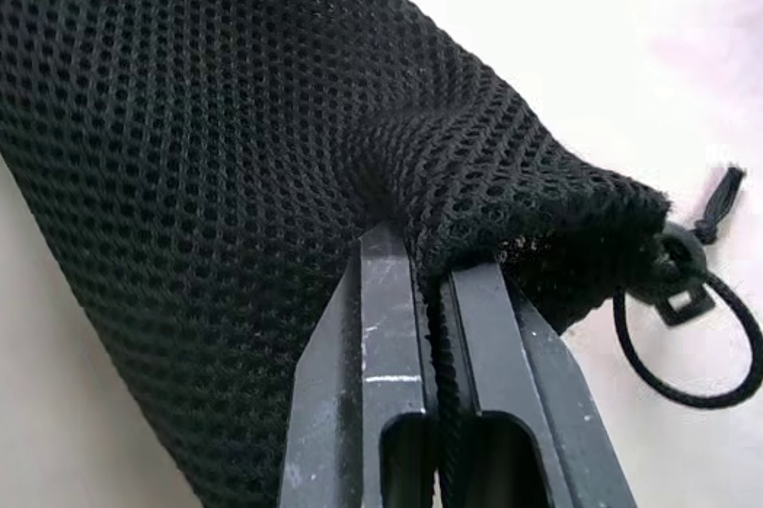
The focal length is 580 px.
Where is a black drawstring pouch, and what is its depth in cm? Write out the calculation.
Position in the image: (208, 95)
Opposite edges: (64, 273), (430, 21)
Size in the image = √((430 - 64)² + (273 - 21)²) = 444 px
Physical size ≈ 9.4 cm
Depth = focal length · physical size / size in the image = 580 · 9.4 / 444 = 12.3 cm
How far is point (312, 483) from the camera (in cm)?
5.2
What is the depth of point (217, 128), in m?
0.109
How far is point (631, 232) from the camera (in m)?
0.083
